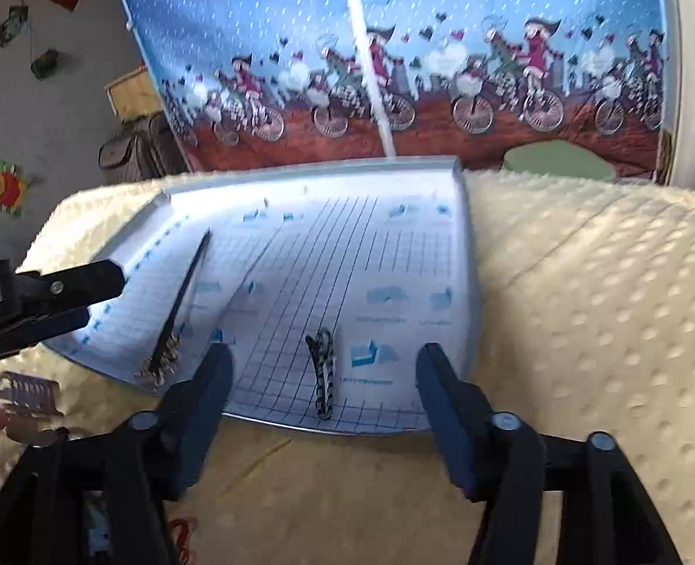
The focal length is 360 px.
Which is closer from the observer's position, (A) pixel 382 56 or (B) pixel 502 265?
(B) pixel 502 265

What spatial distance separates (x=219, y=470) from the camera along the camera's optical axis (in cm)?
16.7

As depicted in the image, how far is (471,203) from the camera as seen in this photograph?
29.2cm

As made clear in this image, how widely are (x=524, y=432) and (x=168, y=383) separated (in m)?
0.210

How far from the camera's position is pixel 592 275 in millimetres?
201

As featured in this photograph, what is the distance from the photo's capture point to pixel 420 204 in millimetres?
307

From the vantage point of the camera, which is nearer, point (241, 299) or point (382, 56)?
point (241, 299)

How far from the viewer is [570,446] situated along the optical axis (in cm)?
7.0

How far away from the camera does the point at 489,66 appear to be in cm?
63.3

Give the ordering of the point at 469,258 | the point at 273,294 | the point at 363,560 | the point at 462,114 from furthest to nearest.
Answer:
1. the point at 462,114
2. the point at 273,294
3. the point at 469,258
4. the point at 363,560

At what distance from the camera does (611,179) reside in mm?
582

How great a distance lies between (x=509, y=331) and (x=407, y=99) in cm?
72.6

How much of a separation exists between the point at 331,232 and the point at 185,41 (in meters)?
0.943

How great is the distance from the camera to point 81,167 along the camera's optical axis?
170.7 centimetres

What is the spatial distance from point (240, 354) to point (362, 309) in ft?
0.278

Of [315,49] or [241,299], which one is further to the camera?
[315,49]

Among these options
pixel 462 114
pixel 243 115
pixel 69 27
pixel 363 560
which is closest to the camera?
pixel 363 560

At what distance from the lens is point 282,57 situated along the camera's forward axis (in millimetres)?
763

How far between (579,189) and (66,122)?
2.475 metres

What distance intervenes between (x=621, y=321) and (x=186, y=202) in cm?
44.6

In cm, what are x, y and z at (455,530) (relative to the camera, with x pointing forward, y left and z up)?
(12.5, -4.9, -11.0)

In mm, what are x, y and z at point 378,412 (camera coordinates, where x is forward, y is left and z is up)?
(179, -17, -68)

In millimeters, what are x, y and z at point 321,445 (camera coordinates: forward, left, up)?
(170, 12, -84)
